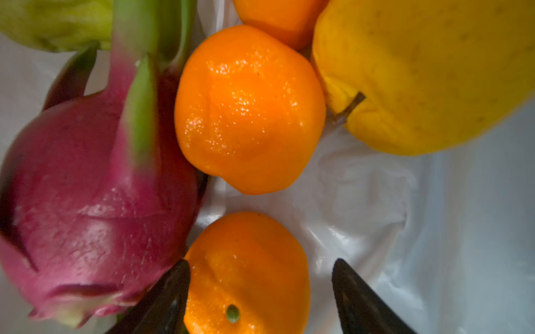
To touch the yellow fruit at 437,60 and then the orange at 249,110, should the gripper travel to the right or left?
left

Tap the dragon fruit at 101,191 on its right side, camera view. Does the dragon fruit at 101,191 end up closer or farther, relative to the orange at 249,110?
farther

From the camera's view, which side of the dragon fruit at 101,191 should I push, left or right, to slide it away from the yellow fruit at 437,60?
right

